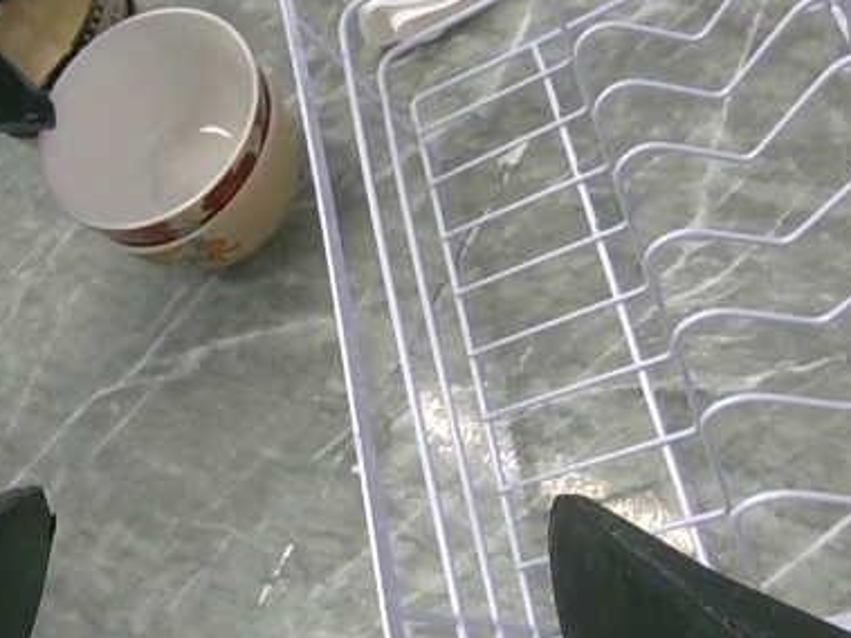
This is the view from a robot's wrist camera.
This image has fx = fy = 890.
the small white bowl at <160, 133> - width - 12 centimeters
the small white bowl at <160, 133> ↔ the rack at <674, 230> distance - 26 centimeters
